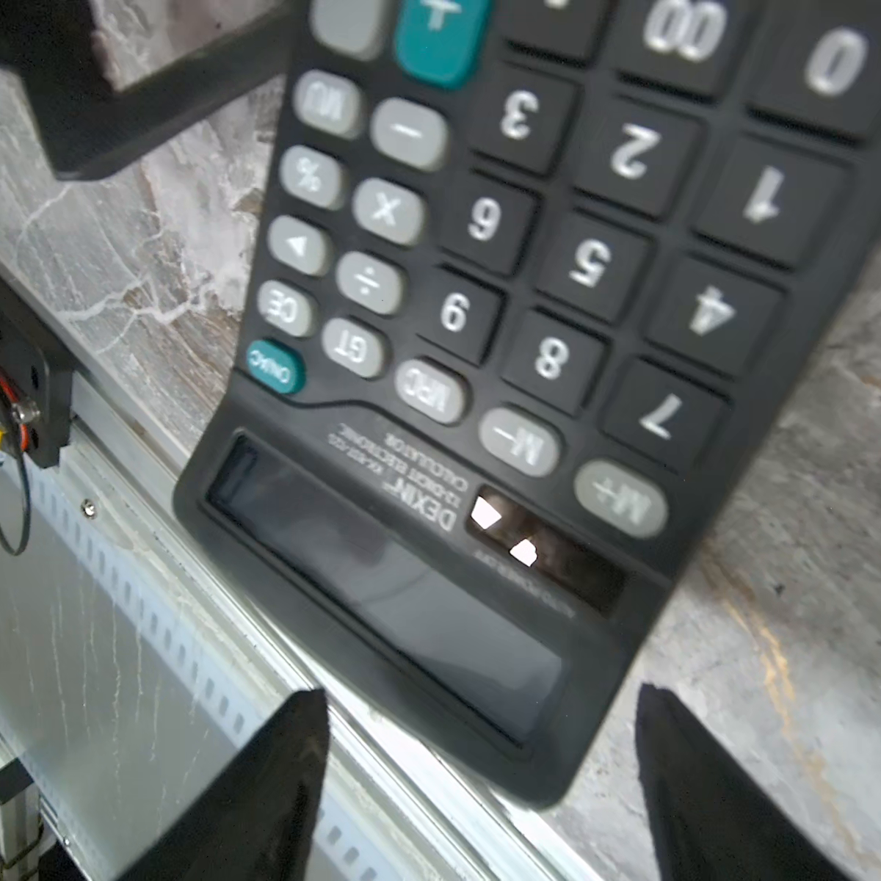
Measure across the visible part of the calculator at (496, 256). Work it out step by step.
Physical size ≈ 10.1 cm
Edges: (278, 131), (775, 415)
Apparent size = √((775 − 278)² + (415 − 131)²) = 572 px
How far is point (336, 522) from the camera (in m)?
0.10
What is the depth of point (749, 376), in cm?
7.5
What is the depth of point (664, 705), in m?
0.08
